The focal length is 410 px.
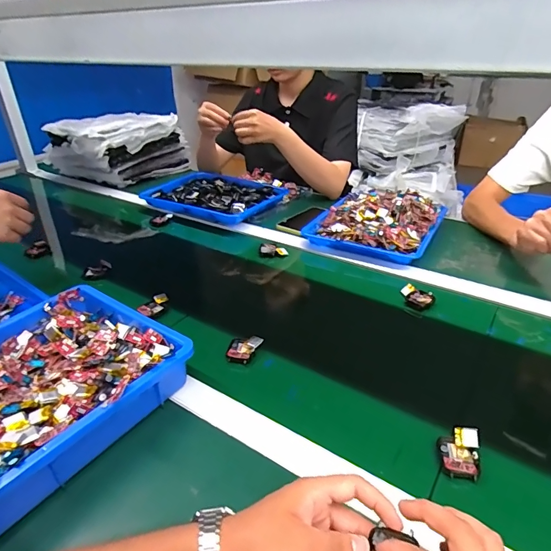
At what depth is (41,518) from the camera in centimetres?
37.9

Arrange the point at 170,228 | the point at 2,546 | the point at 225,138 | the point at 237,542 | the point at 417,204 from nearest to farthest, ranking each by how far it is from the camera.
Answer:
1. the point at 237,542
2. the point at 2,546
3. the point at 417,204
4. the point at 170,228
5. the point at 225,138

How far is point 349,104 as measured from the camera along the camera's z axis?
105.2 centimetres

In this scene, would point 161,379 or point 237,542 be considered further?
point 161,379

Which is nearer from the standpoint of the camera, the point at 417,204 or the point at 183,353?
the point at 183,353

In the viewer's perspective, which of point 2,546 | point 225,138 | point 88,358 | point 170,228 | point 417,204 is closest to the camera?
point 2,546

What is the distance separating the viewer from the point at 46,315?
1.786 feet

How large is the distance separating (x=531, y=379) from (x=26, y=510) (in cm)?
100.0

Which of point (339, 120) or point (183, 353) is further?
point (339, 120)

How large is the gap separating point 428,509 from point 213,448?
221mm

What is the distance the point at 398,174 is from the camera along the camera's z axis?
1496mm

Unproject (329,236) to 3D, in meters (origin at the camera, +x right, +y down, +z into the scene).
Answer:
(0.110, -0.079, 0.825)

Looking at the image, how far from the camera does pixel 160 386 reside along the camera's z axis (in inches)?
17.98

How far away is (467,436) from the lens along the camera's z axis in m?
0.429

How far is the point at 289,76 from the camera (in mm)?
1064

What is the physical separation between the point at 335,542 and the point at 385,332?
1.051 metres

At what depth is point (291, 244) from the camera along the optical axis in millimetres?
843

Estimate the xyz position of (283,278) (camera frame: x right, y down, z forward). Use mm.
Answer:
(25, 10, 1358)

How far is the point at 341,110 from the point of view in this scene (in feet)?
3.424

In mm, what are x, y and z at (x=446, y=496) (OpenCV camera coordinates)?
(165, 214, 395)

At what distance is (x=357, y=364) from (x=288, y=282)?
0.351m

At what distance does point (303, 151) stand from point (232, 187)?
0.197 m

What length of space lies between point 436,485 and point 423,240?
0.489m
